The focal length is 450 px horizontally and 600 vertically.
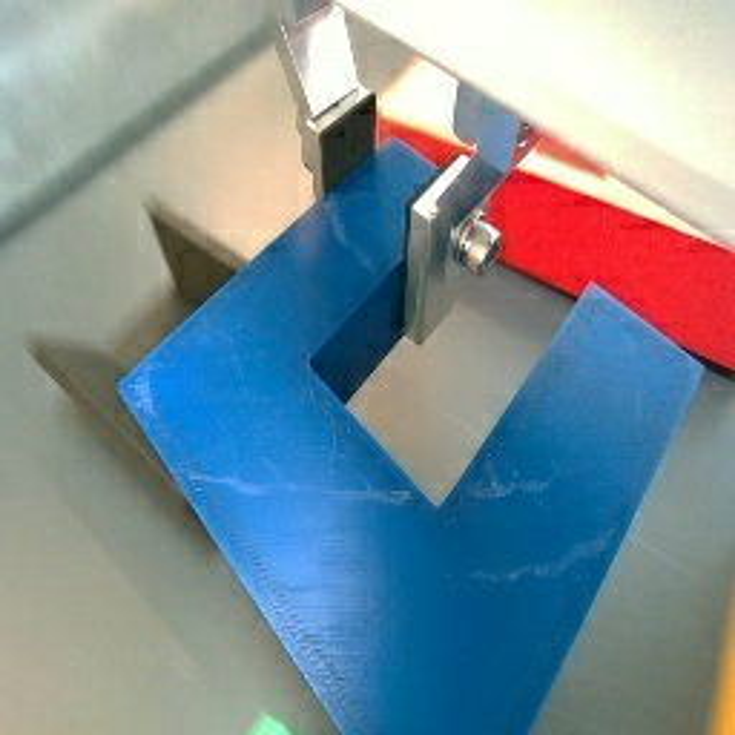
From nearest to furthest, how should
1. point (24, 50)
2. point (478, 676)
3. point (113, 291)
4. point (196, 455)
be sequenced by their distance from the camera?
1. point (478, 676)
2. point (196, 455)
3. point (113, 291)
4. point (24, 50)

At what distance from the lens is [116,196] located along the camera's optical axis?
343mm

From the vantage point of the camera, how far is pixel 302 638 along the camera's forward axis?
8.3 cm

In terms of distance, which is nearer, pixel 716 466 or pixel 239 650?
pixel 239 650

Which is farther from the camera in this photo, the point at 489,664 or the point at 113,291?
the point at 113,291

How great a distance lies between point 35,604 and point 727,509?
31.2 centimetres

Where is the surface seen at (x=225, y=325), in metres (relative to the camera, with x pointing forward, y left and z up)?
(0.115, 0.034, 0.008)

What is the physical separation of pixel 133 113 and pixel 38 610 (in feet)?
1.015

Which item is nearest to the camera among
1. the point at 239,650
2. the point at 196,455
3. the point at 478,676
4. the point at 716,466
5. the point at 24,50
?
the point at 478,676

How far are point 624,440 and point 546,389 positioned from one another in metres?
0.018

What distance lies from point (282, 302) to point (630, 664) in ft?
0.560

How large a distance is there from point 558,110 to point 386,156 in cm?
8.7

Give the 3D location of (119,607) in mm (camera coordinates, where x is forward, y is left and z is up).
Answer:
(195, 106, -79)

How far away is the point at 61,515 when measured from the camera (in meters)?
0.217

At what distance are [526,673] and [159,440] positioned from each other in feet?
0.274

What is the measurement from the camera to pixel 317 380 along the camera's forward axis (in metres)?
0.106

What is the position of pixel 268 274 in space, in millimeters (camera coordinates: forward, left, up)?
(122, 25, 19)

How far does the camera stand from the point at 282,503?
9.4cm

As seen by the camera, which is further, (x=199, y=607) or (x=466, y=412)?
(x=466, y=412)

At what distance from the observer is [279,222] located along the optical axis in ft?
1.039

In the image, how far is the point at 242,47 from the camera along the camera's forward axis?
1.457ft

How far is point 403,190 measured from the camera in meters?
0.133

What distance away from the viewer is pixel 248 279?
0.399ft
